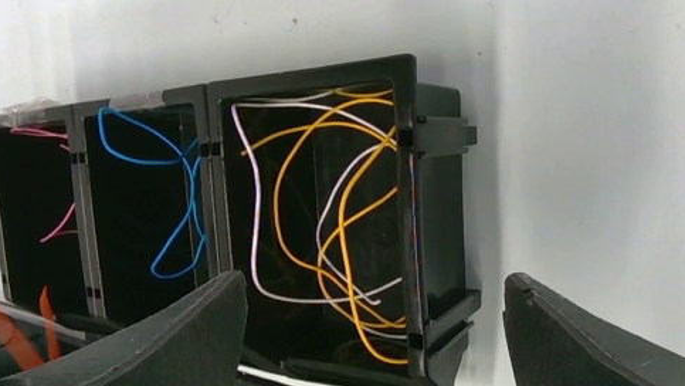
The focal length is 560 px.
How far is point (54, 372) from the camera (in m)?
0.082
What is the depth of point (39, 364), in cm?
51.0
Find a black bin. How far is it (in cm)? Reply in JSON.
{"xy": [312, 342], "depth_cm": 34.6}
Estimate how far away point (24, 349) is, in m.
0.518
